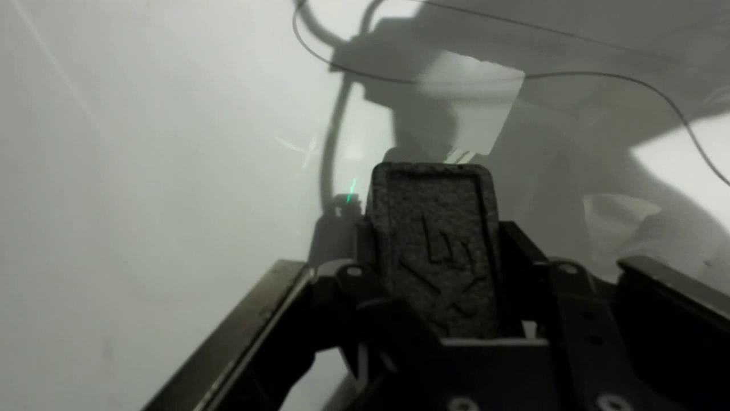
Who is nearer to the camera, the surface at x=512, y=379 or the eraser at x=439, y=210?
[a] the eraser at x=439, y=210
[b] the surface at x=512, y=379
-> b
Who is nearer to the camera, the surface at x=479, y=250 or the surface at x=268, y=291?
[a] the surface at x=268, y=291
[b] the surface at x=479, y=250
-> a
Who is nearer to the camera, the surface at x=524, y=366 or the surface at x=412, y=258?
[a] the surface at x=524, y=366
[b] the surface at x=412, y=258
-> a
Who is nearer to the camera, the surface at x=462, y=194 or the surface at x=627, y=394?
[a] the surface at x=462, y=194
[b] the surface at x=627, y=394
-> b
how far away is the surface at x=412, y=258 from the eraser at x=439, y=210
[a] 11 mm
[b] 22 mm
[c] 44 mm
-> b
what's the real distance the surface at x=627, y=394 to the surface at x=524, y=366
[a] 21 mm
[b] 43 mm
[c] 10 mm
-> a
